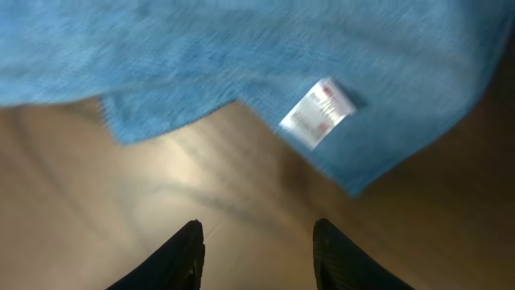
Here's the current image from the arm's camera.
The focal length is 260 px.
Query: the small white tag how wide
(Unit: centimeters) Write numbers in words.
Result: Two centimetres
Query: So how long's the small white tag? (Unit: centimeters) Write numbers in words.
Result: Three centimetres
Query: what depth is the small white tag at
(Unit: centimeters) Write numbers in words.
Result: Twelve centimetres
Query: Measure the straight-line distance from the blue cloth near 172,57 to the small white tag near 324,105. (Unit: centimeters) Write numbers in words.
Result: Eight centimetres
